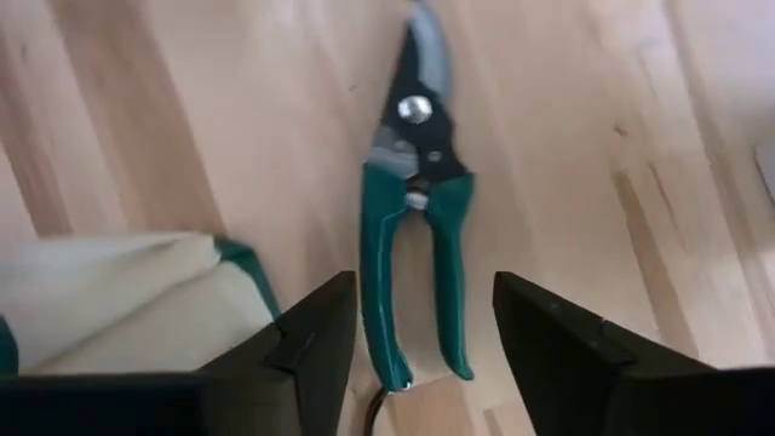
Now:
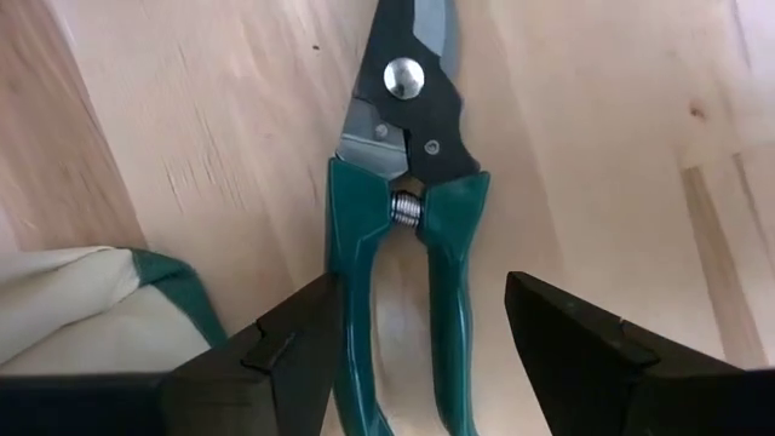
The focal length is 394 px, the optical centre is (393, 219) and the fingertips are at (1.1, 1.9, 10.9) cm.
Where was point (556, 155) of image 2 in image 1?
[523, 161]
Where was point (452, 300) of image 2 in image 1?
[449, 266]
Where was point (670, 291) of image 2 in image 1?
[610, 266]
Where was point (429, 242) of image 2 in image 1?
[432, 222]
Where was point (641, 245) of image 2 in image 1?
[587, 230]
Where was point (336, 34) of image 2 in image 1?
[366, 79]
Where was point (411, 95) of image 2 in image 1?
[420, 120]
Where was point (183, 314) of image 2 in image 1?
[252, 280]
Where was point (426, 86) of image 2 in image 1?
[431, 114]
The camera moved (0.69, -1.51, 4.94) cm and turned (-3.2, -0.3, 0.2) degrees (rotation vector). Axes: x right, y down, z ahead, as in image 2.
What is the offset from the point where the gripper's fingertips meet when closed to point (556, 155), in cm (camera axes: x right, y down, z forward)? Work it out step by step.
In image 1: (523, 161)
Lens distortion: small
With the camera's turn undone = (523, 161) rotated by (3.2, 0.3, -0.2) degrees = (526, 138)
Parallax in x = 526 - 556 = -30 px
Pixels from centre = 526 - 393 = 133 px
Depth = (focal length · move right - pixels from centre · move ahead) / parallax = (394 · 0.69 - 133 · 4.94) / (-30) = (271.86 - 657.02) / (-30) = -385.16 / (-30) = 12.8 cm
Right of the camera = (x - centre x) · depth / focal length = (556 - 393) · 12.8 / 394 = 5.3 cm
Down from the camera = (y - centre y) · depth / focal length = (155 - 219) · 12.8 / 394 = -2.1 cm
From the fingertips = (right, down, depth) - fingertips = (5.3, -2.1, 12.8) - (1.1, 1.9, 10.9) = (4.2, -4.0, 1.9) cm
Is that point where the fingertips would close? no
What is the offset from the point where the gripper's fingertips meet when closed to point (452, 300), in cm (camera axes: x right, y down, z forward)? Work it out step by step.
In image 1: (449, 266)
Lens distortion: small
With the camera's turn undone = (449, 266) rotated by (3.2, 0.3, -0.2) degrees = (451, 244)
Parallax in y = 244 - 300 = -56 px
Pixels from centre = 244 - 219 = 25 px
Depth = (focal length · move down - pixels from centre · move ahead) / parallax = (394 · (-1.51) - 25 · 4.94) / (-56) = (-594.94 - 123.5) / (-56) = -718.44 / (-56) = 12.8 cm
Right of the camera = (x - centre x) · depth / focal length = (452 - 393) · 12.8 / 394 = 1.9 cm
Down from the camera = (y - centre y) · depth / focal length = (300 - 219) · 12.8 / 394 = 2.6 cm
From the fingertips = (right, down, depth) - fingertips = (1.9, 2.6, 12.8) - (1.1, 1.9, 10.9) = (0.8, 0.7, 1.9) cm
Is that point where the fingertips would close? maybe
